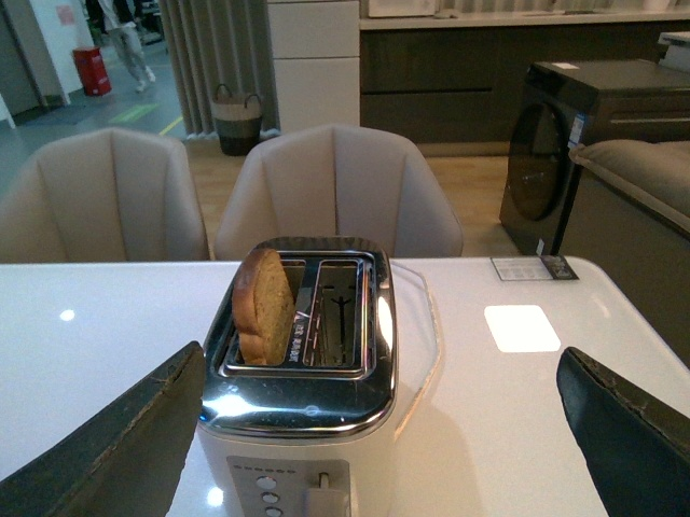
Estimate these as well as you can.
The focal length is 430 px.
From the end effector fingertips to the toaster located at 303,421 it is 19.2 cm.
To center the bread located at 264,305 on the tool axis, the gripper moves 7.3 cm left and 13.2 cm down.
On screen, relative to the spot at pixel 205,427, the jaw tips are higher.
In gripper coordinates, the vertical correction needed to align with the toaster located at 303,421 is 15.4 cm down.
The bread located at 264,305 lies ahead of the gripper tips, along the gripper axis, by 20.6 cm.
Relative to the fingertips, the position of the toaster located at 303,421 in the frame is lower.
